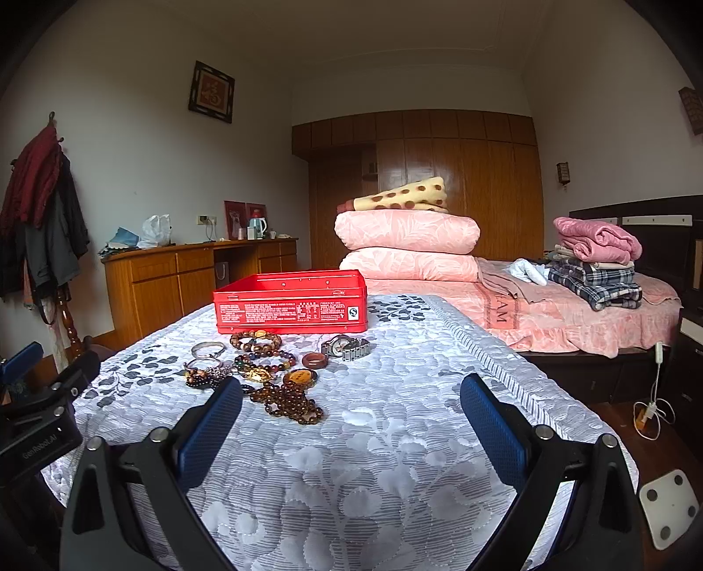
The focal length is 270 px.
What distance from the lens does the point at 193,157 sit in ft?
6.606

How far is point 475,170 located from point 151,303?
3786 millimetres

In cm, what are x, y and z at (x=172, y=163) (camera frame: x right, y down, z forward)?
(-159.7, -121.8, 179.5)

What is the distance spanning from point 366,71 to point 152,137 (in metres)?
3.300

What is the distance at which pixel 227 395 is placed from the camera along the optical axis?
9.4 centimetres

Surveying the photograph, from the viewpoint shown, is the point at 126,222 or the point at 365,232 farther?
the point at 126,222

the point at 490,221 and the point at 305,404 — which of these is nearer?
the point at 305,404

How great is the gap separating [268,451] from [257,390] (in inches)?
3.17

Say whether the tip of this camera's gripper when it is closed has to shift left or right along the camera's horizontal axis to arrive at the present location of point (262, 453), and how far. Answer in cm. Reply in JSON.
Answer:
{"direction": "left", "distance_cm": 6.1}

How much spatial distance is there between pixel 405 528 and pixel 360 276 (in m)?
0.443

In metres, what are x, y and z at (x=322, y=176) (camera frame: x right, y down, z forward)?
(-0.490, -2.051, 4.161)

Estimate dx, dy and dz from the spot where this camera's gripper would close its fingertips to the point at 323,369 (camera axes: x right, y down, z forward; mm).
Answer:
(-32, 41, 162)

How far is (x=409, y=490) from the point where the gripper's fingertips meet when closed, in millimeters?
80

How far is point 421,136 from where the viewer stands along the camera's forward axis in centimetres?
313.8

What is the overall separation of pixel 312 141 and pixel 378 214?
10.654 feet

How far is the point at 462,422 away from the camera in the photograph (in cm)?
18.2

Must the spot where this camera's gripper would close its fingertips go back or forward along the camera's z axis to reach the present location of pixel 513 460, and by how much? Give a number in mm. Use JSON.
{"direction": "back", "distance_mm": 71}

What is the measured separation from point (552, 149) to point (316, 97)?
3.524 m

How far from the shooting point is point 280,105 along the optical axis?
322.7 cm

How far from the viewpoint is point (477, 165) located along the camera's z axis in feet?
9.867

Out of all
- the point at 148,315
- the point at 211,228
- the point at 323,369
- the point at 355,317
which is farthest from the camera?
the point at 211,228

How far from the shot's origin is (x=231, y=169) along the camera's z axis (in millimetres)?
2559

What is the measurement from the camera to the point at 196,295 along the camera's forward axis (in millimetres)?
1747

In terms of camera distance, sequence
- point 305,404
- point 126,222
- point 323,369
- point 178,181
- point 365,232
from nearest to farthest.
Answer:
point 305,404
point 323,369
point 365,232
point 126,222
point 178,181

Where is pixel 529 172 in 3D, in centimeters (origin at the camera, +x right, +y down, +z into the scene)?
(240.4, -172.1, 278.0)

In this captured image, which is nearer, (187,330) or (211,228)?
(187,330)

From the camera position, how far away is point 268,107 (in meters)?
2.976
